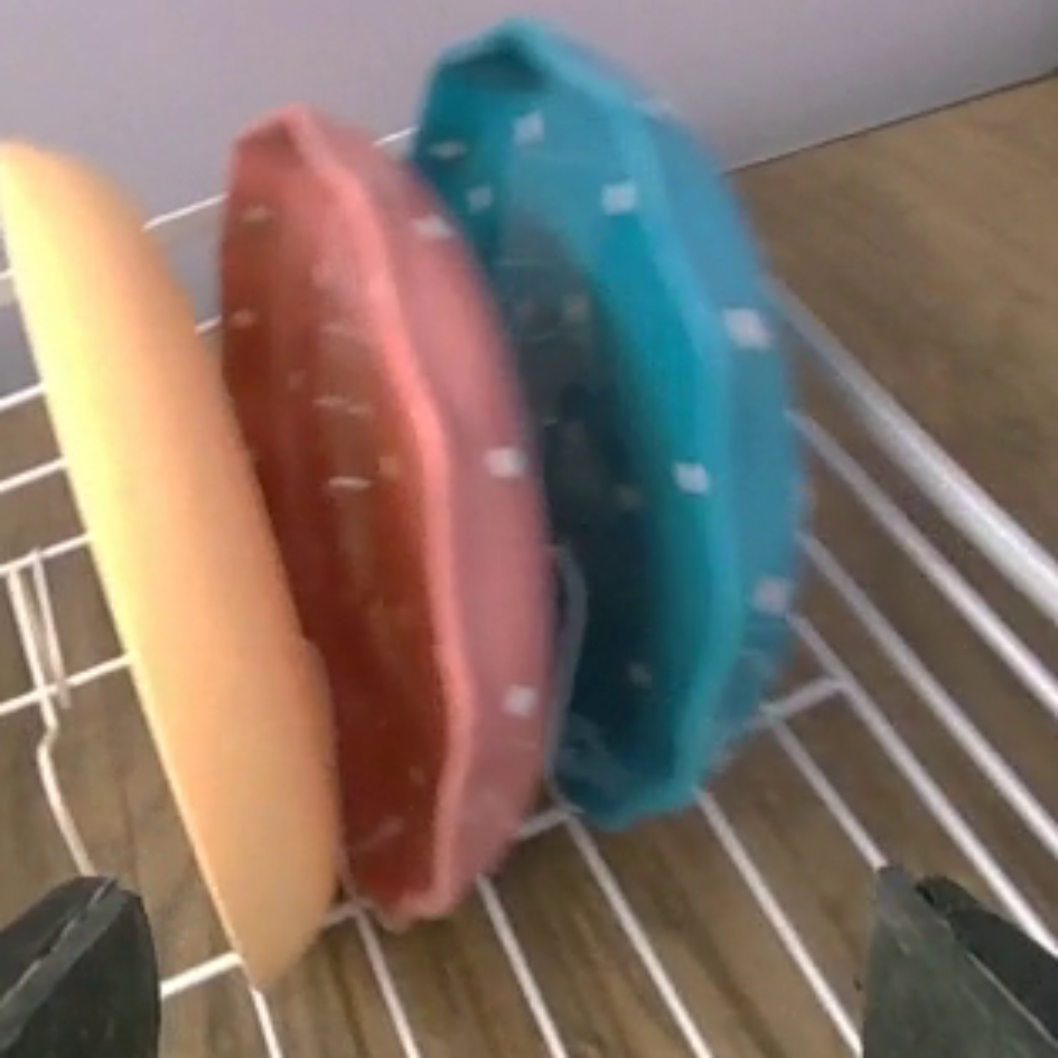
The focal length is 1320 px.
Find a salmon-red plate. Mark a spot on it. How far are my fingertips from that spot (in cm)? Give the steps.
Where the fingertips would meet: pixel (505, 956), depth ≈ 9.5 cm
Salmon-red plate: pixel (367, 364), depth ≈ 25.2 cm
Forward = object depth − fingertip depth = 25.2 − 9.5 = 15.7 cm
Right of the fingertips ≈ -2.4 cm
Down from the fingertips ≈ -5.7 cm
Distance = √(forward² + right² + down²) = √(15.7² + (-2.4)² + (-5.7)²) = 16.9 cm
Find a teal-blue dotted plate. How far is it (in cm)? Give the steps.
Location: (599, 216)
Opposite edges: (547, 28), (717, 764)
Size in the image = √((717 − 547)² + (764 − 28)²) = 755 px
True size ≈ 16.1 cm
Distance from the camera = focal length × true size ÷ size in the image = 1320 × 16.1 ÷ 755 = 28.1 cm
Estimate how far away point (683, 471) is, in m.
0.263
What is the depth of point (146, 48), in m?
0.535
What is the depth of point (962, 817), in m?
0.347
